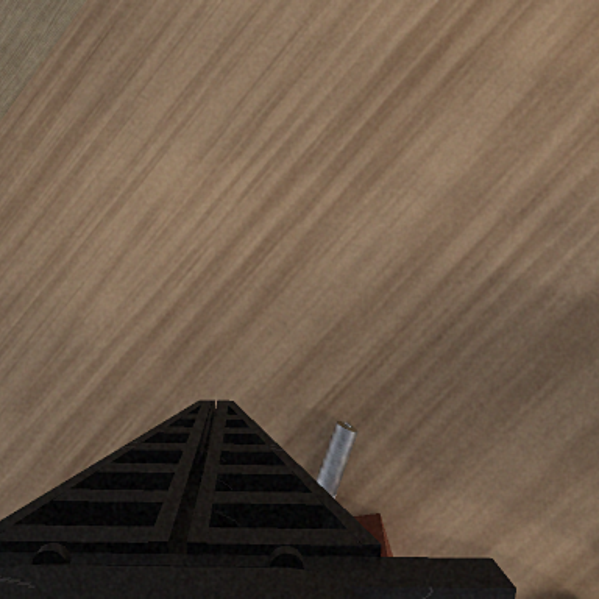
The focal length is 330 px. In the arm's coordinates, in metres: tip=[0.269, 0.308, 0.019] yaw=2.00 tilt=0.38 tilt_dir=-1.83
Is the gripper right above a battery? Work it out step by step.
Battery: pixel (336, 457)
Where the gripper would land: (255, 393)
Offset right in the picture: about 0.042 m
Offset up in the picture: about -0.025 m
Picture right, in the arm's axes = (cos(yaw), sin(yaw)) = (cos(2.00), sin(2.00)) = (-0.416, 0.909)
Picture up, in the arm's axes = (-sin(yaw), cos(yaw)) = (-0.909, -0.416)
Move = offset right * picture right + offset up * picture up = 0.042 * (-0.416, 0.909) + (-0.025) * (-0.909, -0.416) = (0.005, 0.049) m
New position = tip + move = (0.269, 0.308) + (0.005, 0.049) = (0.274, 0.357) m
Distance to move = sqrt(0.005^2 + 0.049^2) = 0.049 m
Lined up (within 0.02 m)? 0.049 >= 0.02, so no
